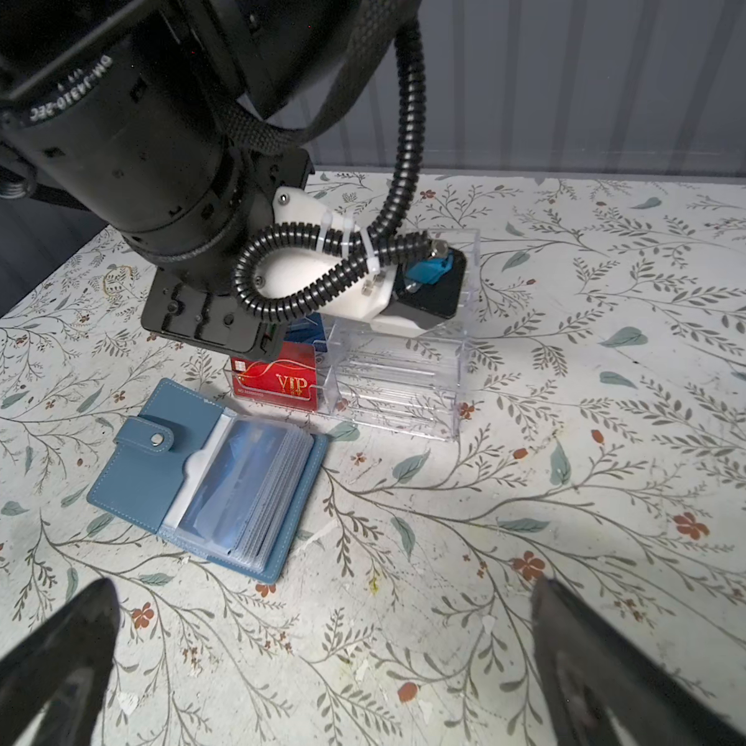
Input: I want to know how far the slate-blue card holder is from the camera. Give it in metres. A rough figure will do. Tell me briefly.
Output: 0.31 metres.
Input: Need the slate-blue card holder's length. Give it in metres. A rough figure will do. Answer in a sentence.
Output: I make the slate-blue card holder about 0.15 metres.
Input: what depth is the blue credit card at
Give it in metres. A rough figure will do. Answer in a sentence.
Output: The blue credit card sits about 0.29 metres away.
